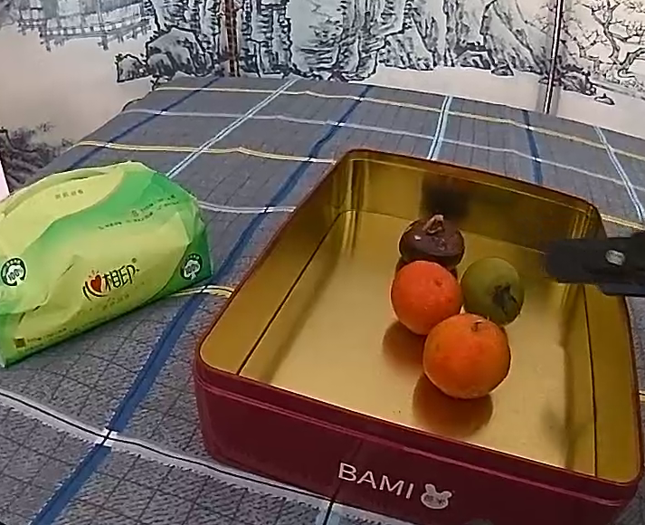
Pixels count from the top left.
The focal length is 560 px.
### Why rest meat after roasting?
Resting lets the juices redistribute, so less is lost when the meat is cut.

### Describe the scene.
An open tin with a gold interior and a dark red exterior holds two orange fruits, a green fruit and a dark brown round item. A green soft pack sits to the left of the tin, and part of a black gripper reaches in from the right. Ink-style landscape art covers the background.

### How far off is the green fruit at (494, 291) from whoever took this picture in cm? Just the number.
28.4

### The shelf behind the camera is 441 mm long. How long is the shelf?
441 mm

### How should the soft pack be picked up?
Grip it gently around its sides so the soft packaging isn't crushed.

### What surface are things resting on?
They are on a grey checked cloth with blue, white and yellow lines.

